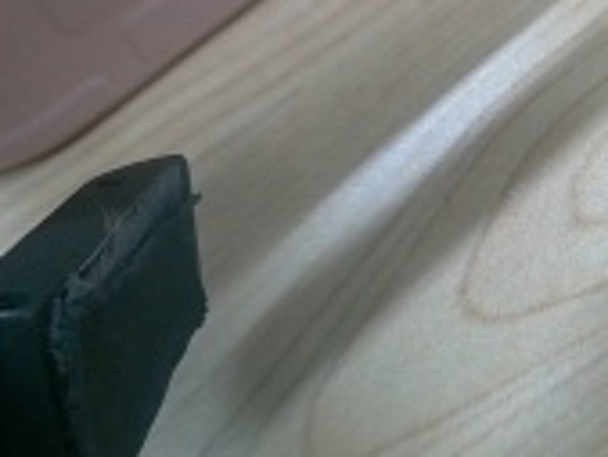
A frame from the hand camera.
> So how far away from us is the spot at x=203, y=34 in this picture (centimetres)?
12.9
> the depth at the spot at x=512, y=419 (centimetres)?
10.7
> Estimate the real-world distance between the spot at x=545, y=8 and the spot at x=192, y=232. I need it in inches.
2.7
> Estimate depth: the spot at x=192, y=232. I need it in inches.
4.2
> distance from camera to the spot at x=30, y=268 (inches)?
3.1
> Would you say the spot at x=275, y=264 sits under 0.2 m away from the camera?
Yes
